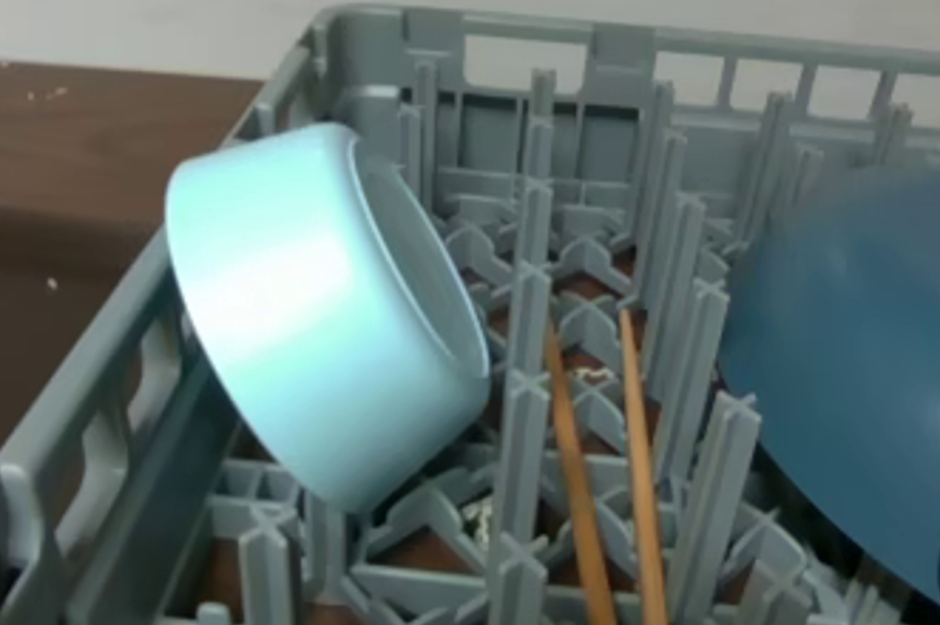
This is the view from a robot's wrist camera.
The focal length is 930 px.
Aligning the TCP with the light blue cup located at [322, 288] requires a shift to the left.
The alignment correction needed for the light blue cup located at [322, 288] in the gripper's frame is 39 millimetres to the left and 39 millimetres down.
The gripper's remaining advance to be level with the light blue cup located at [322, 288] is 131 millimetres.
